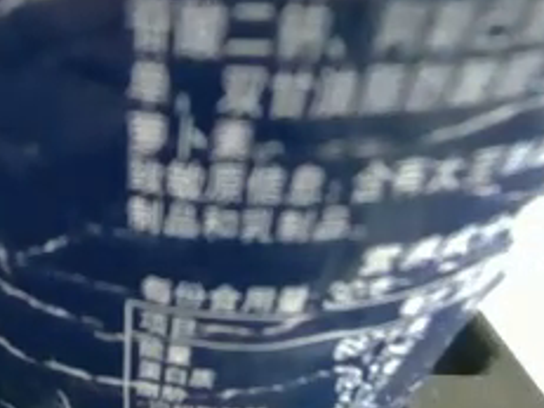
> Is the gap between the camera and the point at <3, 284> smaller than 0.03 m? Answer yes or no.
no
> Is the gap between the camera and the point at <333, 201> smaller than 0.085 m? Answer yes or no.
yes
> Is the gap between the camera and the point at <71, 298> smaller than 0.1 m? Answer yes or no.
yes
